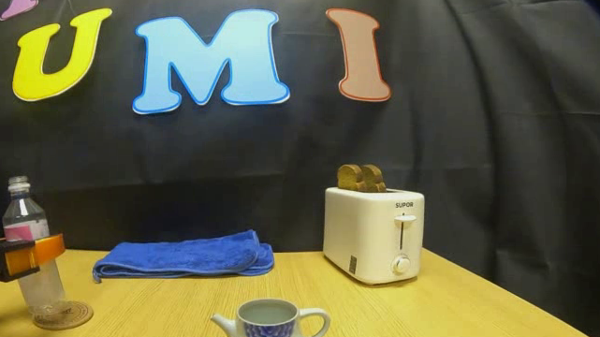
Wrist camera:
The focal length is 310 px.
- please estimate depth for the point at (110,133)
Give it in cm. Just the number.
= 58.3
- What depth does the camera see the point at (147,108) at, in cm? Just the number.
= 60.2
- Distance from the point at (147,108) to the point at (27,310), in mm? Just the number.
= 530
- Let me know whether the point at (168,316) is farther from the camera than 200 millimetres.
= yes
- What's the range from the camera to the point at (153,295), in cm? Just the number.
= 38.0
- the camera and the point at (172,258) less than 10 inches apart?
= no
